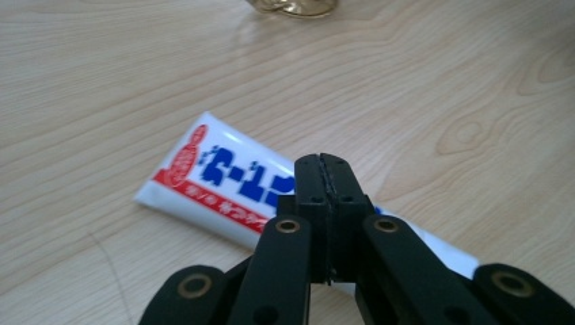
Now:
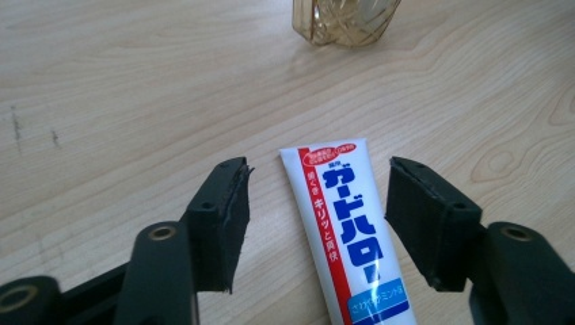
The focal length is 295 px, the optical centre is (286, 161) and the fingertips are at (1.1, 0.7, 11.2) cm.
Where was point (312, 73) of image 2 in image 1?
[259, 42]
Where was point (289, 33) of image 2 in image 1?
[235, 1]
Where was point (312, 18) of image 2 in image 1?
out of view
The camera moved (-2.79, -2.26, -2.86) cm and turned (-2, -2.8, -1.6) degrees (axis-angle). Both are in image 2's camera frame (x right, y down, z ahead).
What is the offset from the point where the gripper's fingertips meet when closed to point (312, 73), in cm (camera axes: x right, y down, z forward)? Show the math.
In image 1: (259, 42)
Lens distortion: small
Corrected for the turn = (259, 42) rotated by (2, 2.8, 1.6) degrees = (277, 30)
Parallax in y = 30 - 73 = -43 px
Pixels from centre = 30 - 161 = -131 px
Depth = (focal length * move down - pixels from centre * move ahead) / parallax = (295 * (-2.26) - (-131) * (-2.86)) / (-43) = (-666.7 - 374.66) / (-43) = -1041.36 / (-43) = 24.2 cm
Right of the camera = (x - centre x) * depth / focal length = (312 - 286) * 24.2 / 295 = 2.1 cm
Down from the camera = (y - centre y) * depth / focal length = (73 - 161) * 24.2 / 295 = -7.2 cm
Offset = (right, down, depth) - fingertips = (2.1, -7.2, 24.2) - (1.1, 0.7, 11.2) = (1.0, -7.9, 13.0) cm
Is that point where the fingertips would close? no
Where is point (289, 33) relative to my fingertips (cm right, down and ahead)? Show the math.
In image 1: (235, 1)
Lens distortion: small
Corrected for the turn = (235, 1) rotated by (2, 2.8, 1.6) degrees = (254, -13)
Parallax in y = -13 - 33 = -46 px
Pixels from centre = -13 - 161 = -174 px
Depth = (focal length * move down - pixels from centre * move ahead) / parallax = (295 * (-2.26) - (-174) * (-2.86)) / (-46) = (-666.7 - 497.64) / (-46) = -1164.34 / (-46) = 25.3 cm
Right of the camera: about 0.3 cm
Down from the camera: about -11.1 cm
Offset = (right, down, depth) - fingertips = (0.3, -11.1, 25.3) - (1.1, 0.7, 11.2) = (-0.8, -11.8, 14.1) cm
Is that point where the fingertips would close? no
